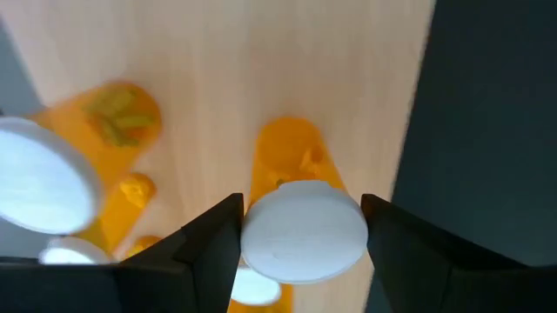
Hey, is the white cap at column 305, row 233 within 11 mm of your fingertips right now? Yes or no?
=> no
